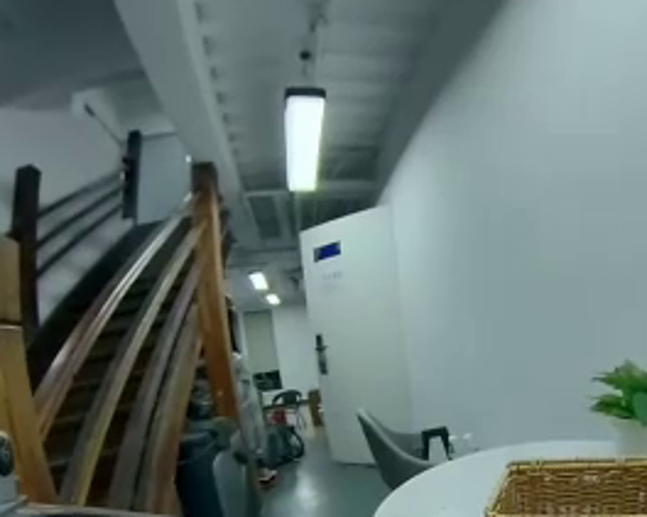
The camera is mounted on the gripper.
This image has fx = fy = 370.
Q1. Quick one: the surface at 476,417 nearer the lens than the surface at 368,231? Answer yes or no.
A1. Yes.

Q2. What is the distance between the camera and the surface at 180,209? Give it in cm.
A2. The depth is 236 centimeters.

Q3. Farther one, the surface at 510,493 or the surface at 336,469?
A3. It's the surface at 336,469.

Q4. Depth to the surface at 525,412, please. Give it in cm.
A4. Depth: 104 centimeters.

Q5. Estimate the camera's range to the surface at 332,295. Give it in cm.
A5. It's 330 centimeters away.

